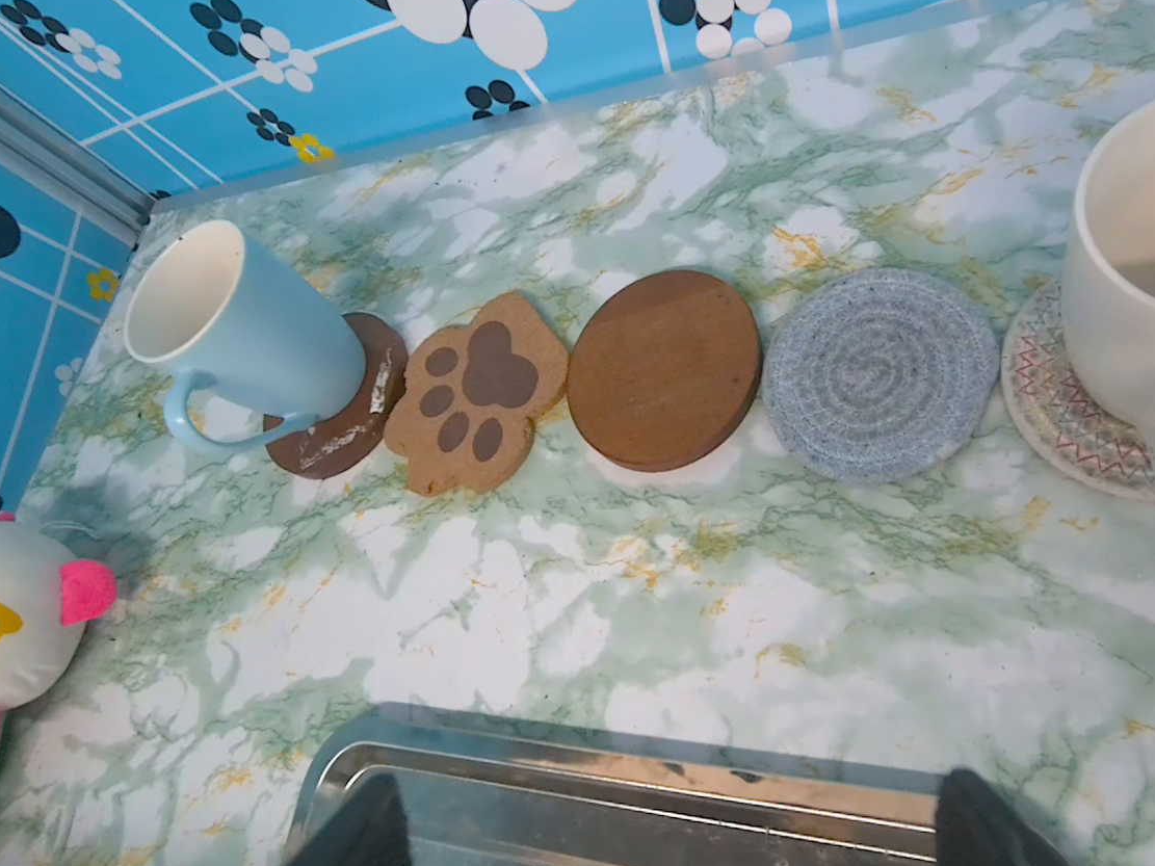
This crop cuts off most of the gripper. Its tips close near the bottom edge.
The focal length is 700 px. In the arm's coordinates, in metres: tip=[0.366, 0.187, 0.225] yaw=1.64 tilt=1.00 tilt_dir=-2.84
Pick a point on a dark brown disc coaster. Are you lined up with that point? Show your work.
Dark brown disc coaster: pixel (317, 451)
Going straight down, the gripper lands at: (837, 820)
Error right in the image ~ -0.304 m
Error up in the image ~ 0.193 m
Image right, in the arm's axes = (cos(yaw), sin(yaw)) = (cos(1.64), sin(1.64)) = (-0.069, 0.998)
Image up, in the arm's axes = (-sin(yaw), cos(yaw)) = (-0.998, -0.069)
Move = error right * image right + error up * image up = -0.304 * (-0.069, 0.998) + 0.193 * (-0.998, -0.069) = (-0.172, -0.317) m
New position = tip + move = (0.366, 0.187) + (-0.172, -0.317) = (0.194, -0.130) m
Distance to move = sqrt((-0.172)**2 + (-0.317)**2) = 0.361 m
Lined up (within 0.02 m)? 0.361 >= 0.02, so no
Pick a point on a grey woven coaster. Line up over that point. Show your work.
Grey woven coaster: pixel (886, 357)
Going straight down, the gripper lands at: (837, 820)
Error right in the image ~ 0.045 m
Error up in the image ~ 0.183 m
Image right, in the arm's axes = (cos(yaw), sin(yaw)) = (cos(1.64), sin(1.64)) = (-0.069, 0.998)
Image up, in the arm's axes = (-sin(yaw), cos(yaw)) = (-0.998, -0.069)
Move = error right * image right + error up * image up = 0.045 * (-0.069, 0.998) + 0.183 * (-0.998, -0.069) = (-0.186, 0.032) m
New position = tip + move = (0.366, 0.187) + (-0.186, 0.032) = (0.180, 0.219) m
Distance to move = sqrt((-0.186)**2 + 0.032**2) = 0.189 m
Lined up before moving (within 0.02 m)? 0.189 >= 0.02, so no
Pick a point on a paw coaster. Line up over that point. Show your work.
Paw coaster: pixel (483, 378)
Going straight down, the gripper lands at: (837, 820)
Error right in the image ~ -0.184 m
Error up in the image ~ 0.220 m
Image right, in the arm's axes = (cos(yaw), sin(yaw)) = (cos(1.64), sin(1.64)) = (-0.069, 0.998)
Image up, in the arm's axes = (-sin(yaw), cos(yaw)) = (-0.998, -0.069)
Move = error right * image right + error up * image up = -0.184 * (-0.069, 0.998) + 0.220 * (-0.998, -0.069) = (-0.207, -0.199) m
New position = tip + move = (0.366, 0.187) + (-0.207, -0.199) = (0.159, -0.012) m
Distance to move = sqrt((-0.207)**2 + (-0.199)**2) = 0.287 m
Lined up before moving (within 0.02 m)? 0.287 >= 0.02, so no
